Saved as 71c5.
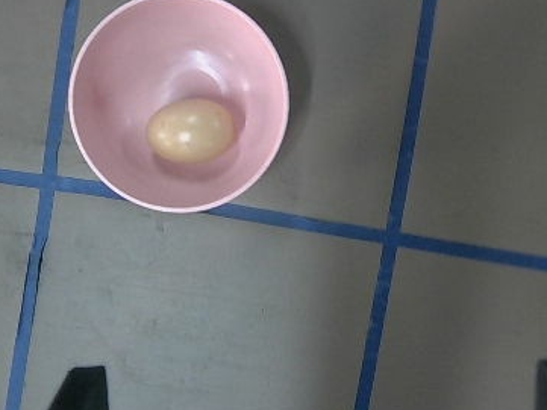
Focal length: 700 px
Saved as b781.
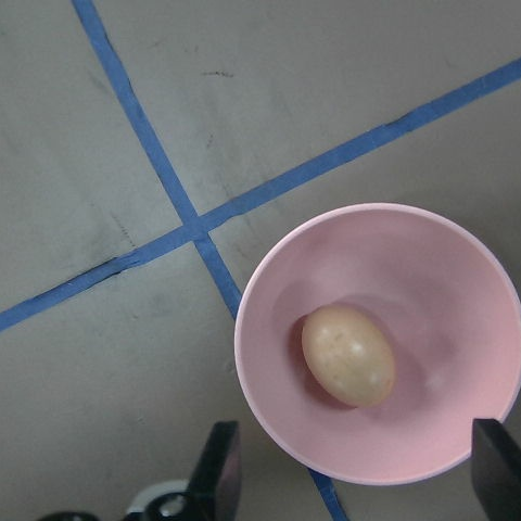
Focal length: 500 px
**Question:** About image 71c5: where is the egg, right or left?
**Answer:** Left.

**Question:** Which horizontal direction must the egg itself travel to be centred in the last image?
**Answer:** Left.

